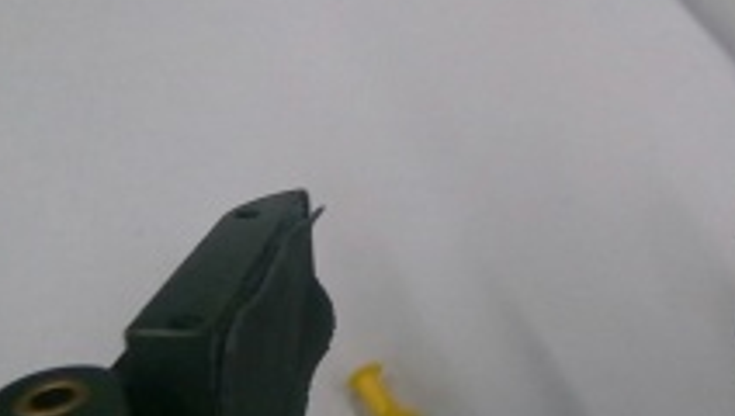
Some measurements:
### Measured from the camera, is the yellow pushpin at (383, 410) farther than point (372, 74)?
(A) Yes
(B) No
B

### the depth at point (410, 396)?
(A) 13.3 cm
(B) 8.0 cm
A

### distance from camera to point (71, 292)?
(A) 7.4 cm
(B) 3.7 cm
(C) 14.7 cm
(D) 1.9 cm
C

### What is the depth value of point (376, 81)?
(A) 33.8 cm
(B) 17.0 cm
B

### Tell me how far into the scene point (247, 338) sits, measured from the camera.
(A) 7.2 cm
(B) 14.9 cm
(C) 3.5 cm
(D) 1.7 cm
A

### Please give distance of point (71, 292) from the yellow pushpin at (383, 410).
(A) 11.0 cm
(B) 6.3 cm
B

